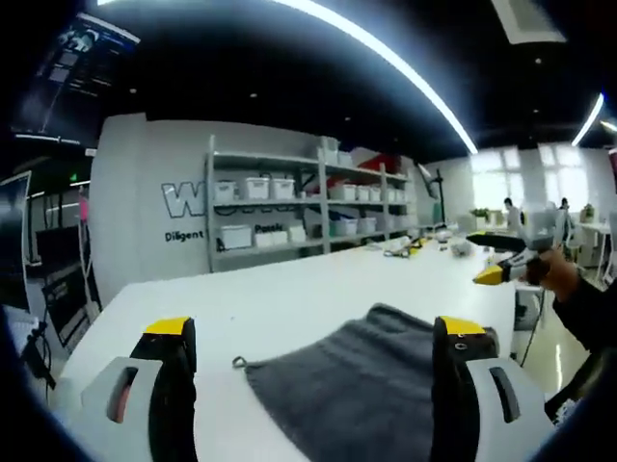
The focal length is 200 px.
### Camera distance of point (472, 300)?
41.9cm.

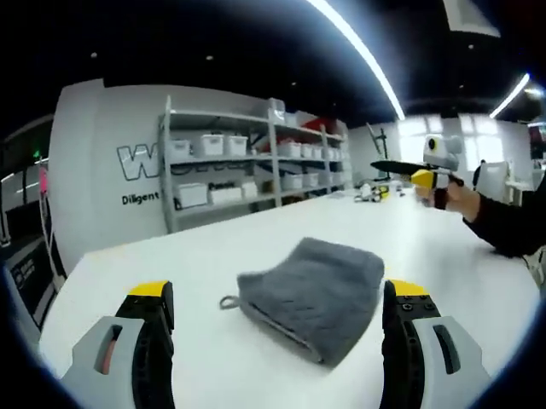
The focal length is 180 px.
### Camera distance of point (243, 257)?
44.5cm.

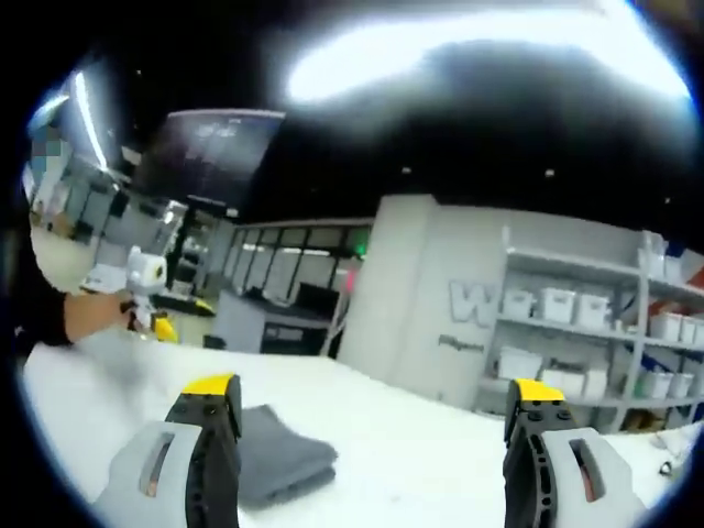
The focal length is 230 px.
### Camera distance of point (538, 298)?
169.1cm.

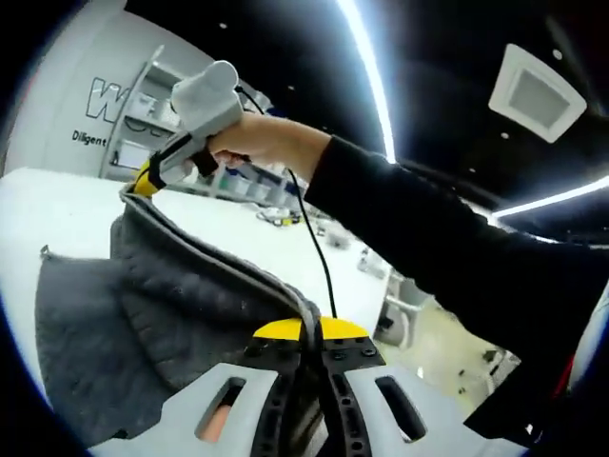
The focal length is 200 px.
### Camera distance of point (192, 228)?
52.5cm.

